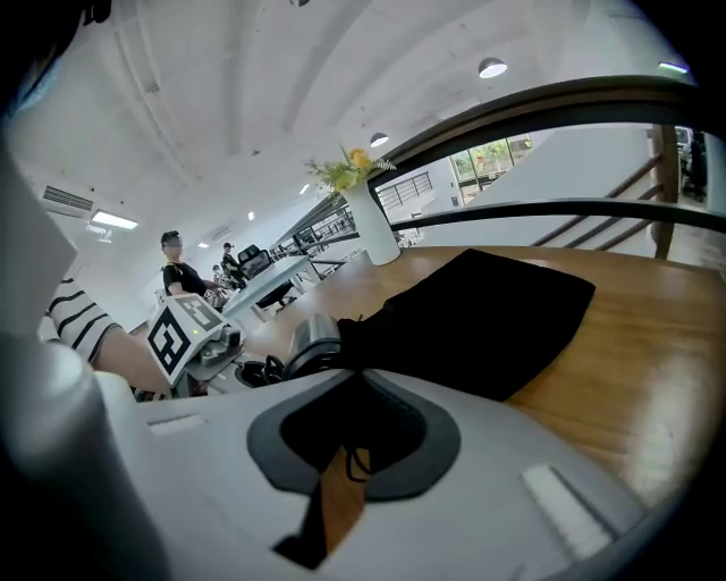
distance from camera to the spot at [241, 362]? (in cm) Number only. 17.3
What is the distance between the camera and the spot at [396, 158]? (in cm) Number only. 41.0
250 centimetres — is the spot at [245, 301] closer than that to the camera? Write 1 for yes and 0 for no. 1
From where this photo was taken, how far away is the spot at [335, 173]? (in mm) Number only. 399
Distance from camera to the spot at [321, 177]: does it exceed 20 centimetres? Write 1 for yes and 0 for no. 1
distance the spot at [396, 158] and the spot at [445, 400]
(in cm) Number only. 53.9
